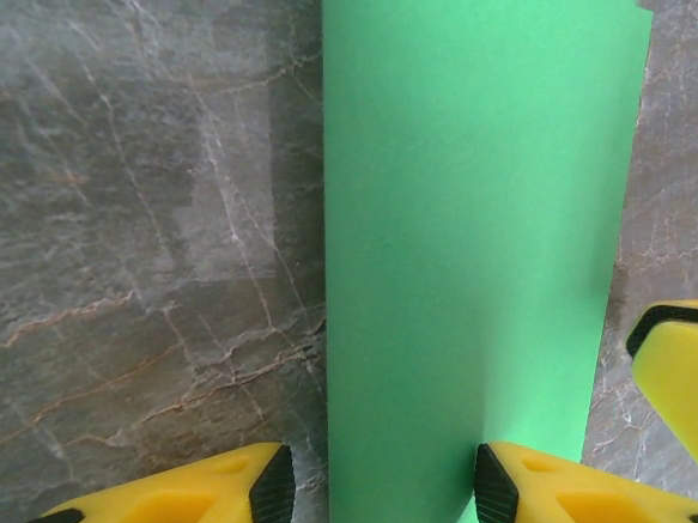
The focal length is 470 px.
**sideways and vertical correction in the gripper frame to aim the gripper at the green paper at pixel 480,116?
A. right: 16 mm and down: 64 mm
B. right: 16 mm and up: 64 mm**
B

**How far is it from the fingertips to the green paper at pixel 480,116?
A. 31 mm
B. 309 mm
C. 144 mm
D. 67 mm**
D

